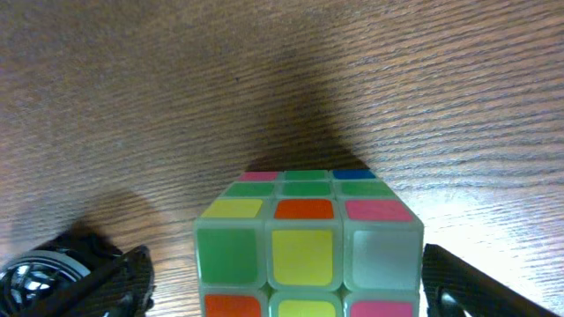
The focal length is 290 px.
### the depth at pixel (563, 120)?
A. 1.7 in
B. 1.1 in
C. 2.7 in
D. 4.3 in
D. 4.3 in

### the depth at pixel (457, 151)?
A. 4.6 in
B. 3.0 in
A. 4.6 in

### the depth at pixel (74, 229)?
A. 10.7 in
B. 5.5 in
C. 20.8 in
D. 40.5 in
B. 5.5 in

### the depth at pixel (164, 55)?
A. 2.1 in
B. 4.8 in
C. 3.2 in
B. 4.8 in

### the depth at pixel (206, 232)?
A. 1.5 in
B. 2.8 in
B. 2.8 in

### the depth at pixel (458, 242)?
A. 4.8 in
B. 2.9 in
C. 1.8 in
A. 4.8 in

